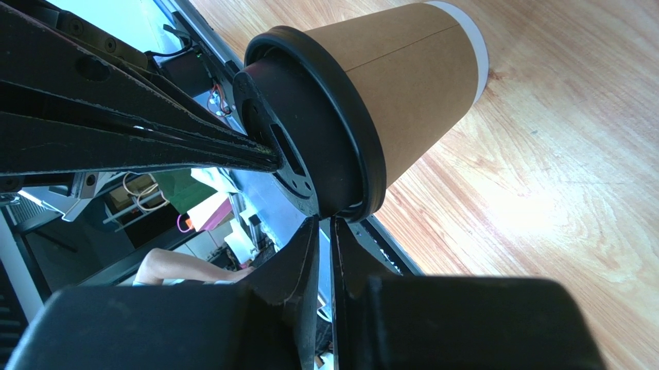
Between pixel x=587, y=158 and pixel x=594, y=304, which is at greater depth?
Pixel x=594, y=304.
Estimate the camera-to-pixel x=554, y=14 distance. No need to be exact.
~5 inches.
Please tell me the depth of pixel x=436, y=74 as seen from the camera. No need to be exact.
~5 inches.
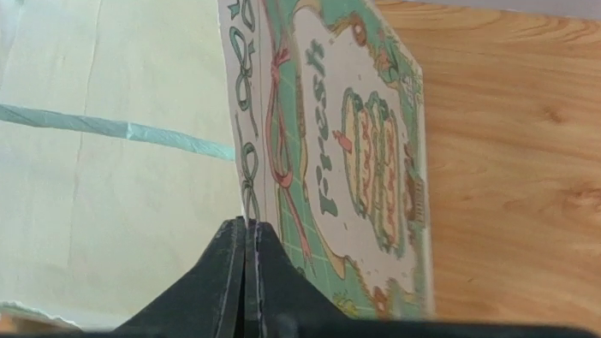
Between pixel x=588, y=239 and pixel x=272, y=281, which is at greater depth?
Pixel x=588, y=239.
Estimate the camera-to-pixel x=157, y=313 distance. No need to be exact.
~3 inches.
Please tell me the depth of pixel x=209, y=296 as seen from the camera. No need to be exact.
~4 inches.
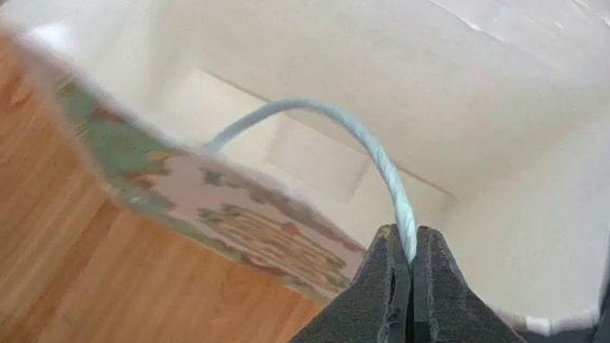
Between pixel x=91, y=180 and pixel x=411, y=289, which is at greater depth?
Pixel x=91, y=180.
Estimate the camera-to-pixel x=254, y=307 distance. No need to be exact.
~19 inches.
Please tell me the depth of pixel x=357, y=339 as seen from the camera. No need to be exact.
~3 inches.
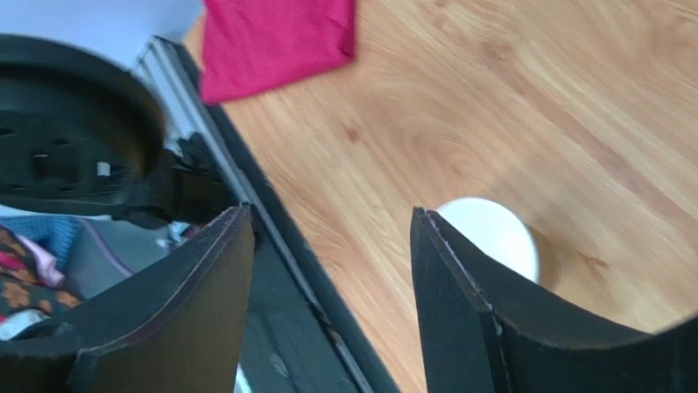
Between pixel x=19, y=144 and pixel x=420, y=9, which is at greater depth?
Pixel x=420, y=9.
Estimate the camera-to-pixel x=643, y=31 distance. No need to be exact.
~17 inches.
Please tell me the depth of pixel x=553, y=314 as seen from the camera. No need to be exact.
~3 inches.
